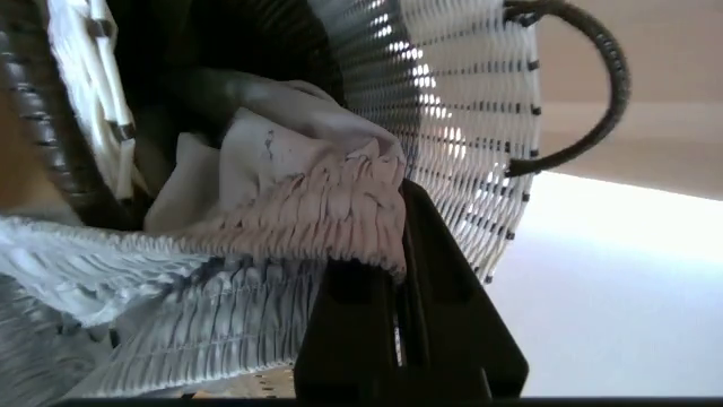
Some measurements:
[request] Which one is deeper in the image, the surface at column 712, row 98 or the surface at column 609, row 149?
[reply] the surface at column 609, row 149
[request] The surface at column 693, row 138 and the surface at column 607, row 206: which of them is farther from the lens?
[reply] the surface at column 607, row 206
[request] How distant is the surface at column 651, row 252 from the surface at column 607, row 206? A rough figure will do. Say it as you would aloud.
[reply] one hundred twenty-one millimetres
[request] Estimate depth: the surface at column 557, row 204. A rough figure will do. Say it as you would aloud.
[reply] eight hundred twenty-one millimetres
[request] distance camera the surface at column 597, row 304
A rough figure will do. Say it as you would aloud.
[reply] six hundred eighty-four millimetres
